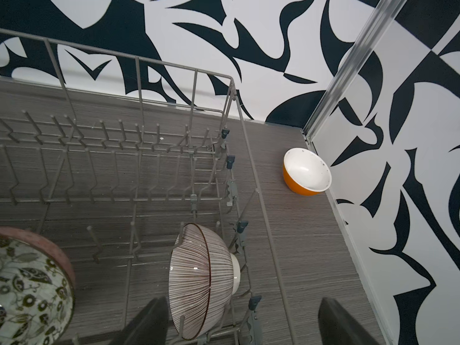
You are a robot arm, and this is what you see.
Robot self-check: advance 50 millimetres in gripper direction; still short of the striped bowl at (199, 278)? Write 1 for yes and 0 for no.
1
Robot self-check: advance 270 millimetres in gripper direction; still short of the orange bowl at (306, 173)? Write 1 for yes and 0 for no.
1
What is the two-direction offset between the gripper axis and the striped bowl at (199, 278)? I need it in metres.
0.058 metres to the left / 0.108 metres down.
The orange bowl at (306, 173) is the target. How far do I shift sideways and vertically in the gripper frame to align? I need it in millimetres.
137 millimetres to the right / 107 millimetres down.
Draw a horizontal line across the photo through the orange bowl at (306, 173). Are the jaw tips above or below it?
Below.
